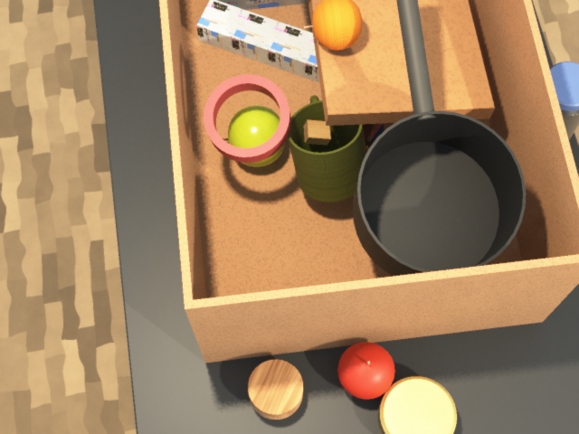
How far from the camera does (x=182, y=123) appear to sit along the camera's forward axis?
1010 mm

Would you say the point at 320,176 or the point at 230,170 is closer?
the point at 320,176

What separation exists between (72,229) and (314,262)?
2.943ft

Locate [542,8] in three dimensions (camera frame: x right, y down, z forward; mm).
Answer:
(573, -473, 2064)

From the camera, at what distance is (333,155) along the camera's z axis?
1.010m

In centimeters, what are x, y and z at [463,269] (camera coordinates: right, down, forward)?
(16.6, 5.1, 87.0)

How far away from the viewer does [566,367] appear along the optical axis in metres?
1.057

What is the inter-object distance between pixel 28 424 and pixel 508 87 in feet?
3.695

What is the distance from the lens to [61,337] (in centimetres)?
177.8

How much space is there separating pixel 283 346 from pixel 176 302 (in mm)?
146

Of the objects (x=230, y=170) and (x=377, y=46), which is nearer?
(x=377, y=46)

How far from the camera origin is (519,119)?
3.442 feet

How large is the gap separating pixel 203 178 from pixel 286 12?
0.270m

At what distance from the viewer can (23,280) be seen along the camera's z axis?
1.823m

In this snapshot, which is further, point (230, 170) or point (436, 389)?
point (230, 170)

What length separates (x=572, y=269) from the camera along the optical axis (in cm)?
89.3

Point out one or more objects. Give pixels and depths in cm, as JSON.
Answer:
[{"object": "cylinder", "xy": [275, 389], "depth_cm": 101.4}]

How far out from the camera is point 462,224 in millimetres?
1003
